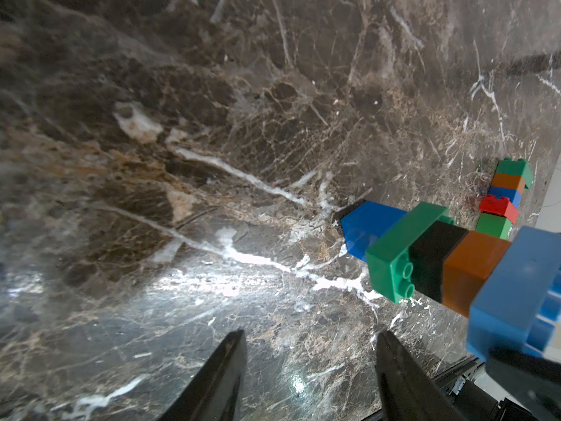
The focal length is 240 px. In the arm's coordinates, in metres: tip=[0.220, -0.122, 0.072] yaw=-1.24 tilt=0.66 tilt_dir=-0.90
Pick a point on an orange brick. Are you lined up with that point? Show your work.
Orange brick: at (474, 258)
Going straight down, the gripper lands at: (247, 274)
Error right in the picture ~ 0.087 m
Error up in the picture ~ 0.020 m
Picture right, in the arm's axes = (cos(yaw), sin(yaw)) = (cos(-1.24), sin(-1.24)) = (0.325, -0.946)
Picture up, in the arm's axes = (-sin(yaw), cos(yaw)) = (0.946, 0.325)
Move = error right * picture right + error up * picture up = 0.087 * (0.325, -0.946) + 0.020 * (0.946, 0.325) = (0.047, -0.076) m
New position = tip + move = (0.220, -0.122) + (0.047, -0.076) = (0.267, -0.198) m
Length of the move = sqrt(0.047**2 + (-0.076)**2) = 0.089 m
Lined up (within 0.02 m)? 0.089 >= 0.02, so no
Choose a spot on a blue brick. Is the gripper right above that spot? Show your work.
Blue brick: at (528, 287)
Going straight down, the gripper lands at: (247, 274)
Error right in the picture ~ 0.080 m
Error up in the picture ~ 0.018 m, ignoring height (the point only appears below the landing spot because of the viewpoint)
Picture right, in the arm's axes = (cos(yaw), sin(yaw)) = (cos(-1.24), sin(-1.24)) = (0.325, -0.946)
Picture up, in the arm's axes = (-sin(yaw), cos(yaw)) = (0.946, 0.325)
Move = error right * picture right + error up * picture up = 0.080 * (0.325, -0.946) + 0.018 * (0.946, 0.325) = (0.043, -0.070) m
New position = tip + move = (0.220, -0.122) + (0.043, -0.070) = (0.263, -0.192) m
Length of the move = sqrt(0.043**2 + (-0.070)**2) = 0.082 m
Lined up (within 0.02 m)? 0.082 >= 0.02, so no
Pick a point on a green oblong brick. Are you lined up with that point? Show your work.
Green oblong brick: at (390, 266)
Going straight down, the gripper lands at: (247, 274)
Error right in the picture ~ 0.062 m
Error up in the picture ~ 0.009 m
Picture right, in the arm's axes = (cos(yaw), sin(yaw)) = (cos(-1.24), sin(-1.24)) = (0.325, -0.946)
Picture up, in the arm's axes = (-sin(yaw), cos(yaw)) = (0.946, 0.325)
Move = error right * picture right + error up * picture up = 0.062 * (0.325, -0.946) + 0.009 * (0.946, 0.325) = (0.029, -0.056) m
New position = tip + move = (0.220, -0.122) + (0.029, -0.056) = (0.249, -0.178) m
Length of the move = sqrt(0.029**2 + (-0.056)**2) = 0.063 m
Lined up (within 0.02 m)? 0.063 >= 0.02, so no
